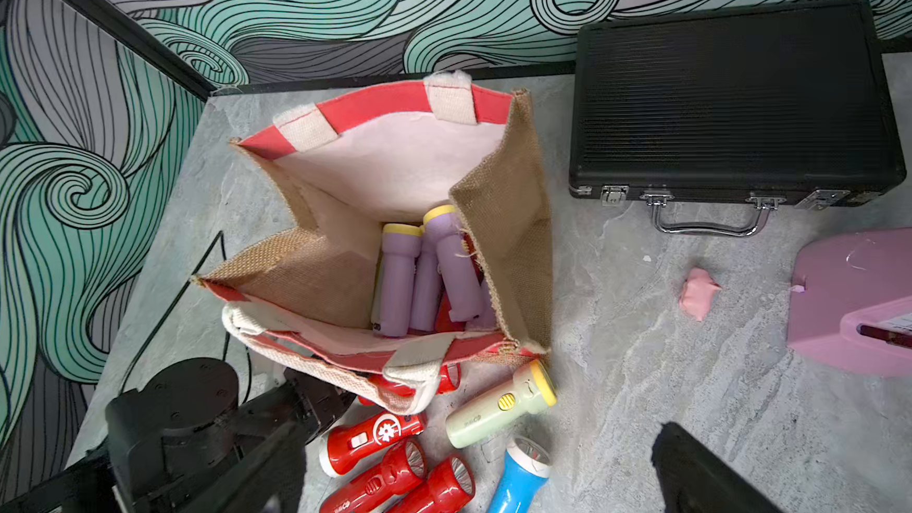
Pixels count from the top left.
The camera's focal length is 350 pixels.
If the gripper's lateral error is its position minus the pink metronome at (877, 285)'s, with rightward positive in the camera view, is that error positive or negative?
negative

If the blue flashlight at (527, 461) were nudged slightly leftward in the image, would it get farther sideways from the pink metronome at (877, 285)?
yes

